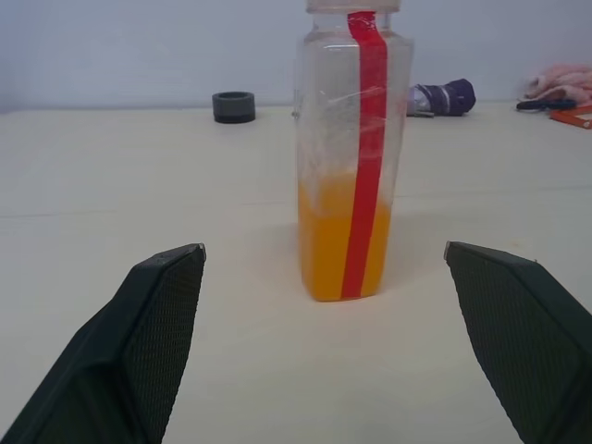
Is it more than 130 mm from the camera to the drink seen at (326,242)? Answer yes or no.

Yes.

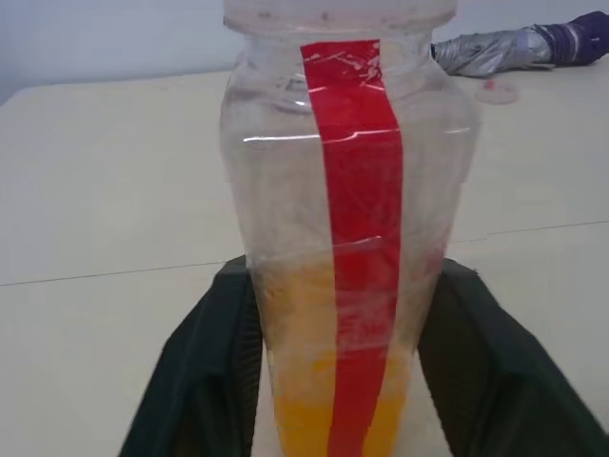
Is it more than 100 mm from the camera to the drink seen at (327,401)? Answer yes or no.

No.

